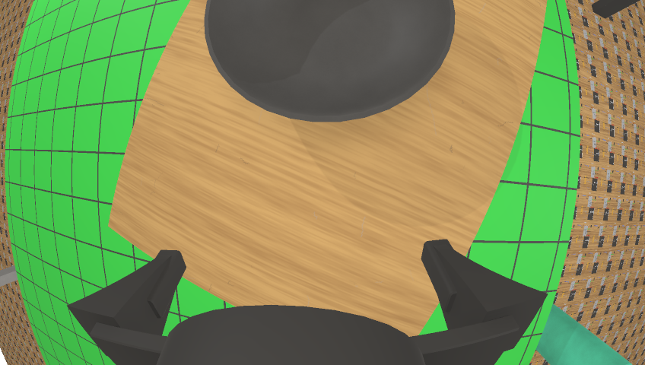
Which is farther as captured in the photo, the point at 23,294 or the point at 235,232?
the point at 23,294

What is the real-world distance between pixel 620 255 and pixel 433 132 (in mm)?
1940

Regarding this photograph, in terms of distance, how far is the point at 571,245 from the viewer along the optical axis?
1039mm

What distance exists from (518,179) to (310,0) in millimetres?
215

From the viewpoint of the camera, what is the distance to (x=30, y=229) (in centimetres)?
24.0

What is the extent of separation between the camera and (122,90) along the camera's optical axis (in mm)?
213

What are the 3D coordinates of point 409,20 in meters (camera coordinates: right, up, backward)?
(0.062, 0.115, -0.176)

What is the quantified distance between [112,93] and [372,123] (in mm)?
240

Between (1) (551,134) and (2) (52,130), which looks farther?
(2) (52,130)

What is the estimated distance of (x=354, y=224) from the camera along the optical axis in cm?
20.5

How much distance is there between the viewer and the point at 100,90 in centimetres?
21.5

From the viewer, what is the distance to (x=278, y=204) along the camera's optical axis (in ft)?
0.682

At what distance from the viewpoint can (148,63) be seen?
20.9cm

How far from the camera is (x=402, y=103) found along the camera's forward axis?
7.70 inches

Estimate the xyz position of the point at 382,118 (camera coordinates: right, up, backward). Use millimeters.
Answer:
(43, 46, -197)

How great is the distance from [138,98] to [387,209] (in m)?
0.230

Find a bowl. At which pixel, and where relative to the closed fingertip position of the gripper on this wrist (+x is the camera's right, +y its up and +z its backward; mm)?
(328,52), offset (13, 124, -84)
